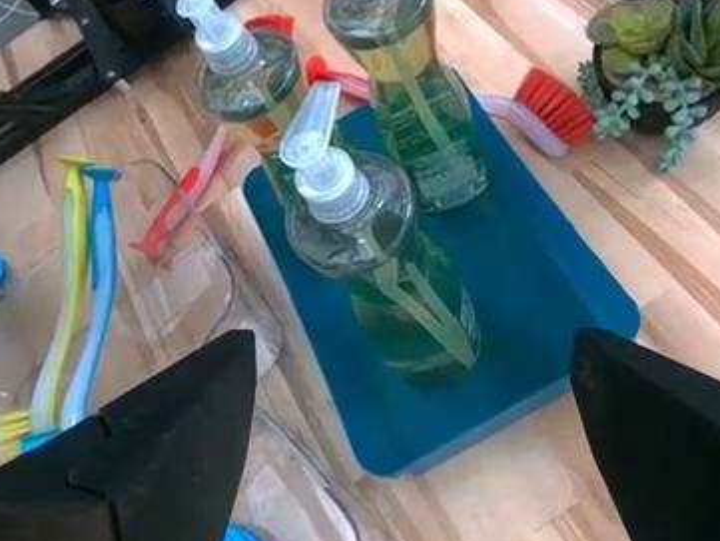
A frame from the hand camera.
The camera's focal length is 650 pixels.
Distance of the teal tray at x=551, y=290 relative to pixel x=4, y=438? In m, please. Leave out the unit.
0.418

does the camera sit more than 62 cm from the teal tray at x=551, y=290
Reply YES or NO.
NO

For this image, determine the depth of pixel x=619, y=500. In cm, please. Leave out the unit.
9.2

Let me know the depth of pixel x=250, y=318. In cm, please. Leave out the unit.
52.1

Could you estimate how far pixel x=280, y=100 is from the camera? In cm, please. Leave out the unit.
34.9

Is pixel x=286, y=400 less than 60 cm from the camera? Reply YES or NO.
YES

